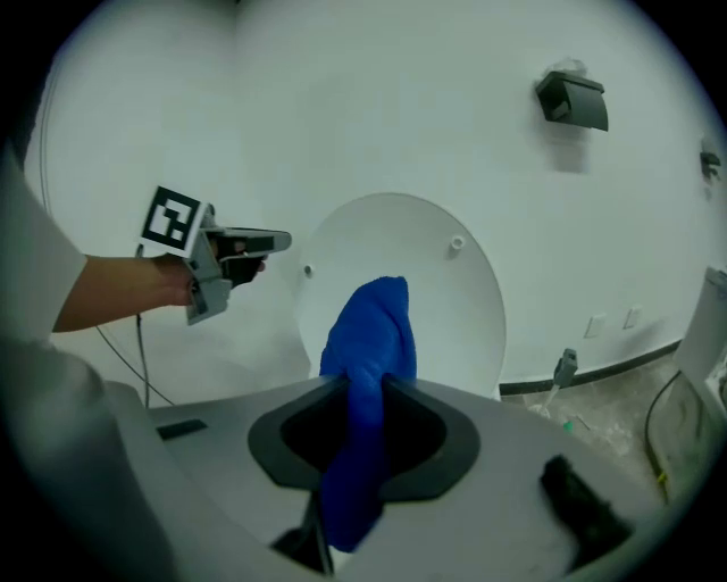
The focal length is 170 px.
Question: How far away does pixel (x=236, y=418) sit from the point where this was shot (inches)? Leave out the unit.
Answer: 1.7

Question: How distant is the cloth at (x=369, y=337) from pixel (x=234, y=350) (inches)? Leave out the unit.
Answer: 26.4

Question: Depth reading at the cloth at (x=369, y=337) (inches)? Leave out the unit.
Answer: 4.2

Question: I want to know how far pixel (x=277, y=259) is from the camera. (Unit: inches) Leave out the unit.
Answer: 28.3

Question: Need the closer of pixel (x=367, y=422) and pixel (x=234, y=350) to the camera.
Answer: pixel (x=367, y=422)

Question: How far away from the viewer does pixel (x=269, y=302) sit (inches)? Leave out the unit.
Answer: 27.0

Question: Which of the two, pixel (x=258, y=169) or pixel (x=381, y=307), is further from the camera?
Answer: pixel (x=258, y=169)

